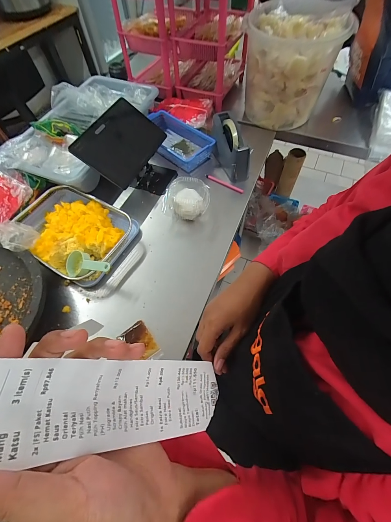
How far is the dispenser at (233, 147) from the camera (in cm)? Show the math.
Endpoints: (214, 115), (246, 180)
True size ~ 22.8 cm
Size in pixels = sqrt((246 - 214)**2 + (180 - 115)**2) = 72 px
Focal length ~ 240 px
Depth = focal length * true size / size in pixels = 240 * 22.8 / 72 = 76.0 cm
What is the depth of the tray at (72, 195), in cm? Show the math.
Endpoints: (32, 202), (114, 261)
True size ~ 26.7 cm
Size in pixels = sqrt((114 - 32)**2 + (261 - 202)**2) = 101 px
Depth = focal length * true size / size in pixels = 240 * 26.7 / 101 = 63.4 cm
